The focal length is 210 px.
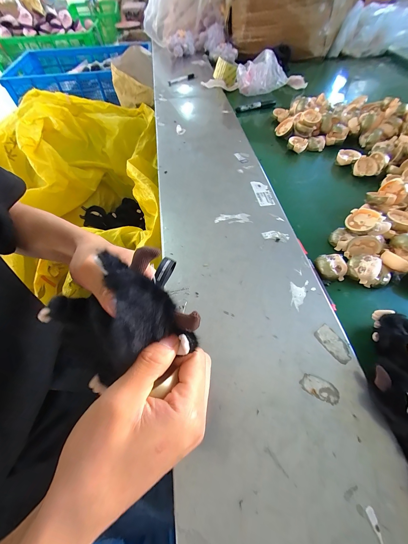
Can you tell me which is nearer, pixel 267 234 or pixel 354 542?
pixel 354 542

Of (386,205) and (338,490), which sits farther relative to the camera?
(386,205)

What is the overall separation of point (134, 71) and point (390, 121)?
122.9 cm

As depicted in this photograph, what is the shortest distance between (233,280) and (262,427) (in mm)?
189

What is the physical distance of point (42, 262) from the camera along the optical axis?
59.3cm

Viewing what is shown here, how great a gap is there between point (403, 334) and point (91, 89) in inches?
78.23

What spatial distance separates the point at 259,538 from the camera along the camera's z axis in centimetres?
19.2

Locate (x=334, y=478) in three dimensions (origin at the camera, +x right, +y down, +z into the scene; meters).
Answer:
(0.130, 0.206, 0.212)

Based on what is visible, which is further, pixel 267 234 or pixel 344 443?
pixel 267 234

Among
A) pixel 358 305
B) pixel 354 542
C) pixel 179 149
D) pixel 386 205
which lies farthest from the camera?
pixel 179 149

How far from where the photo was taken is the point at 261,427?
23.6 cm

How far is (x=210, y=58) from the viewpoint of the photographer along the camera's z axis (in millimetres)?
894

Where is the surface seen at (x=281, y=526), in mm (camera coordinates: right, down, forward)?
(71, 233, 195)

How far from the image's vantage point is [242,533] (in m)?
0.194

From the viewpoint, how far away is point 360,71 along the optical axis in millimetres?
999

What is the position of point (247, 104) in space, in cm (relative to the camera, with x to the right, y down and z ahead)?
(14.3, -54.8, 69.8)

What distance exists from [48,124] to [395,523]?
124.6cm

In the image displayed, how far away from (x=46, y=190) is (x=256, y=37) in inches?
39.51

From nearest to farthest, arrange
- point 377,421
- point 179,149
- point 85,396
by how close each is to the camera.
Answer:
point 377,421, point 85,396, point 179,149

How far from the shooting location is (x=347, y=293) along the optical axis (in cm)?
35.3

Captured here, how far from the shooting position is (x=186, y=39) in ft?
2.798

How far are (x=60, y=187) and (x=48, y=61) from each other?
5.672 ft

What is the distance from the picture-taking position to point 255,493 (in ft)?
0.682
